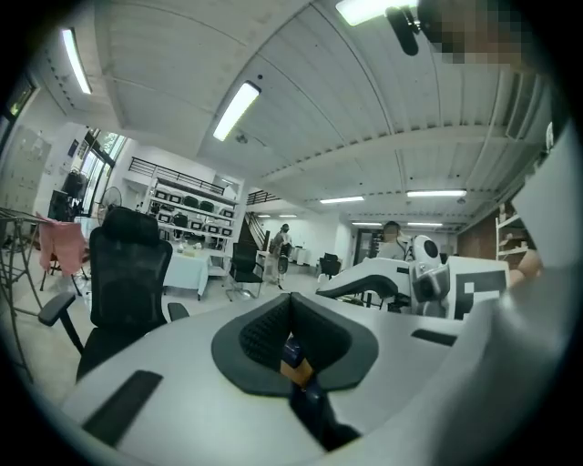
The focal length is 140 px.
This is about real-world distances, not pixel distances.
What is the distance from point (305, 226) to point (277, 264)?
2.279 m

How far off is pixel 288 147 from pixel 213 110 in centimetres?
141.2

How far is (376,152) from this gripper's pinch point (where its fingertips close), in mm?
2434

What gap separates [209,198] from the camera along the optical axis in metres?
2.940

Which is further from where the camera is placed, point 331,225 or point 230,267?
point 331,225

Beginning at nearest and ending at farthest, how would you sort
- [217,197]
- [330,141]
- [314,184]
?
[330,141] → [217,197] → [314,184]

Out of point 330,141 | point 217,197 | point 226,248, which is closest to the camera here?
point 330,141

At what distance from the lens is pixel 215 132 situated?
1632 mm

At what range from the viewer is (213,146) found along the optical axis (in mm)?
2482

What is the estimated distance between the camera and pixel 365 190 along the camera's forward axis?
3316 mm

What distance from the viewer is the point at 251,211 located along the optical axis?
6.082 metres

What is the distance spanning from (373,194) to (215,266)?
15.061 ft

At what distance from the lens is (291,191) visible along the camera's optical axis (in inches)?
174.27

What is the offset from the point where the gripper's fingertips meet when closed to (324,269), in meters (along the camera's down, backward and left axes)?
(0.934, -2.982, -0.802)

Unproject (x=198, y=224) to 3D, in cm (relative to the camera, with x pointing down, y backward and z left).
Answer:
(-7.1, -251.4, 188.3)

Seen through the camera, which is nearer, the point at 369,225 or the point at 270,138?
the point at 270,138

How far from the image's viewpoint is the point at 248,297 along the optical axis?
2.309 meters

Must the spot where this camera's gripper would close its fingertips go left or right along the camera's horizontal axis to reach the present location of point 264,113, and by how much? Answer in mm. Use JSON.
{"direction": "left", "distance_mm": 376}

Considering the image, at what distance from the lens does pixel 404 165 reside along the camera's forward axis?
77.82 inches

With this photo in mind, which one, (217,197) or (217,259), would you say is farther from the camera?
(217,259)

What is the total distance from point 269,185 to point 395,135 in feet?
10.959

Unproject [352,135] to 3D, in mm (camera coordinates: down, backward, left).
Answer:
(-1408, -1750, -937)

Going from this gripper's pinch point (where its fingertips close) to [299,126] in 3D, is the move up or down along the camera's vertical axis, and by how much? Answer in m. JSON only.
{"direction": "up", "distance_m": 1.598}

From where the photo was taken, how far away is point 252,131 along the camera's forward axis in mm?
2029

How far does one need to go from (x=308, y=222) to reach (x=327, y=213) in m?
0.847

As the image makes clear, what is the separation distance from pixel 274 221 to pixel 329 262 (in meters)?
3.643

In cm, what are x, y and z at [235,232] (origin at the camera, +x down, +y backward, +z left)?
(12.1, -338.6, 140.2)
